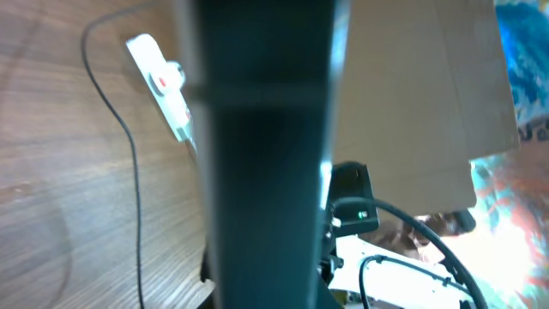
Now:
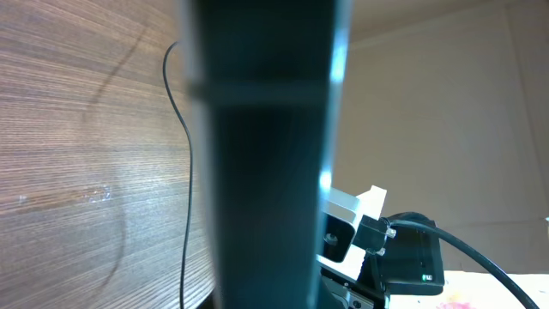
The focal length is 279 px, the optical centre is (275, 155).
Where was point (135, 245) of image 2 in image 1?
[78, 240]
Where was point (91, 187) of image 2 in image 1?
[11, 186]
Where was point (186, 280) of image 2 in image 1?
[143, 266]
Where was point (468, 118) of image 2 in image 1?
[402, 77]
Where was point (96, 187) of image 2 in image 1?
[18, 185]
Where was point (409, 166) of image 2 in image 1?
[354, 129]
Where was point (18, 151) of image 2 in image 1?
out of view
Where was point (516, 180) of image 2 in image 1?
[445, 131]
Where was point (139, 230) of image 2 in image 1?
[79, 224]
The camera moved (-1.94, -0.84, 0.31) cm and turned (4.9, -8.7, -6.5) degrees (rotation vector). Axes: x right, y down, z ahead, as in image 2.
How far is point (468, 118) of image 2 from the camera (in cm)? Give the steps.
Same point in image 1: (402, 77)
Lens distortion: small
Corrected for the turn = (402, 77) rotated by (-4.9, 8.7, 6.5) degrees = (462, 115)
Parallax in x = 462 − 468 = -6 px, too small to triangulate
Depth ≈ 81.8 cm
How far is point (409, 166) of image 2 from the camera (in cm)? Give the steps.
Same point in image 1: (354, 129)
Lens distortion: small
Corrected for the turn = (354, 129) rotated by (-4.9, 8.7, 6.5) degrees = (403, 164)
Parallax in x = 403 − 409 = -6 px, too small to triangulate
Depth ≈ 88.4 cm
